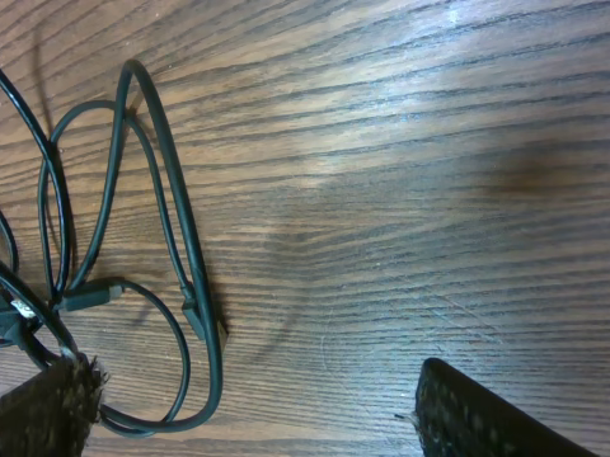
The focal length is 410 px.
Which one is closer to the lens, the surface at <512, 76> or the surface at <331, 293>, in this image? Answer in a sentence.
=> When the surface at <512, 76> and the surface at <331, 293> are compared by distance to the camera, the closer is the surface at <512, 76>.
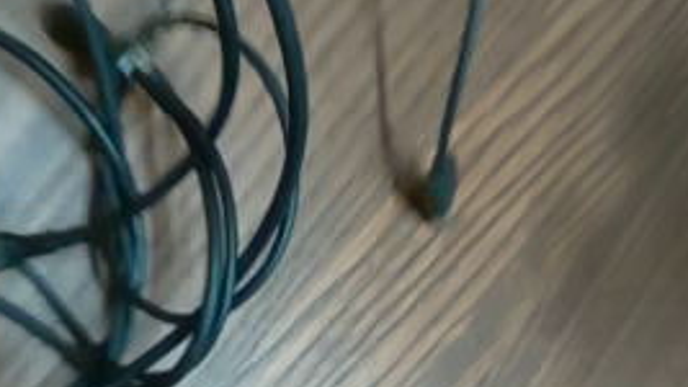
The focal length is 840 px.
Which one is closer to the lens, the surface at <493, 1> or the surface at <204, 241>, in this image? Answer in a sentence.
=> When the surface at <493, 1> and the surface at <204, 241> are compared by distance to the camera, the closer is the surface at <204, 241>.
